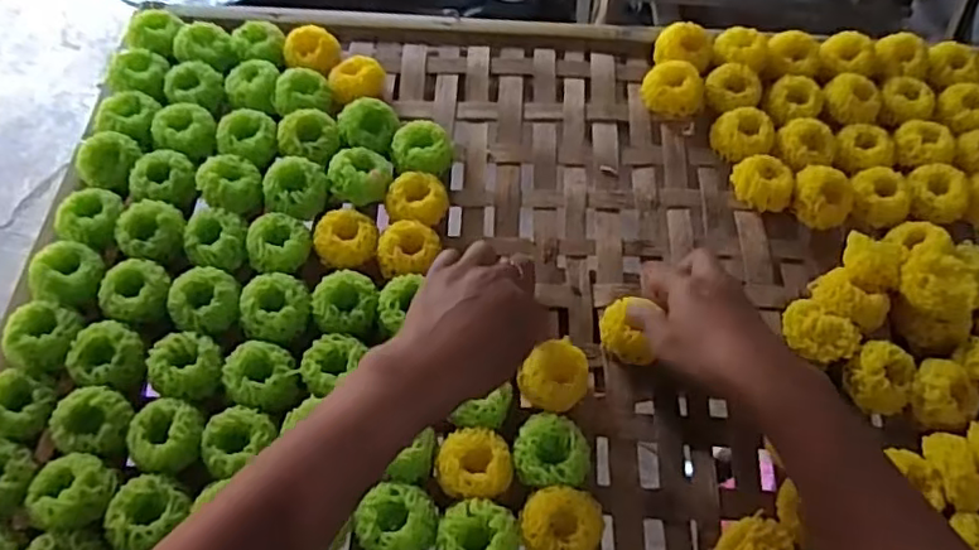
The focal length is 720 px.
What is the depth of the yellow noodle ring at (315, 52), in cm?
66.1
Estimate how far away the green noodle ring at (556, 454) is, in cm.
49.1
